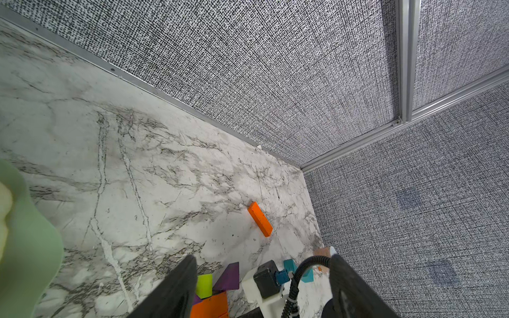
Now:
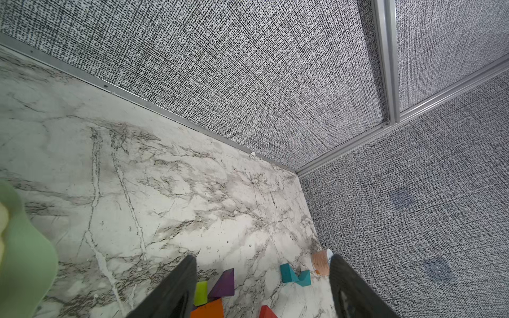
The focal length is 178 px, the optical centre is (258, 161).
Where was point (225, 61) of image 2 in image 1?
[236, 49]
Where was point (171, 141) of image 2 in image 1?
[179, 130]
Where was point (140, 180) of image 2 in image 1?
[146, 168]
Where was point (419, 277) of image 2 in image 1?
[422, 279]
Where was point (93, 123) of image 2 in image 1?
[100, 107]
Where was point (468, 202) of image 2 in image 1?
[478, 206]
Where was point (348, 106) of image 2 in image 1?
[360, 101]
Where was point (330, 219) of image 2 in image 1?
[334, 216]
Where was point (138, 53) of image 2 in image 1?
[147, 36]
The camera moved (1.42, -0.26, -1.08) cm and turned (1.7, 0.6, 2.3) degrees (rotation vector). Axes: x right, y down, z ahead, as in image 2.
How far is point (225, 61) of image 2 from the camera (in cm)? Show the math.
Same point in image 1: (236, 49)
Lens distortion: small, but non-square pixels can throw off triangulation
Depth by eye: about 38.6 cm
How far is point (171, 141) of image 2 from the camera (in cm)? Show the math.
Same point in image 1: (179, 130)
Lens distortion: small
Without the rotation = (179, 130) rotated by (-1.7, -0.6, -2.3) degrees = (176, 139)
Shift in x = 176 - 171 = 5 px, too small to triangulate
Depth by eye: about 38.4 cm
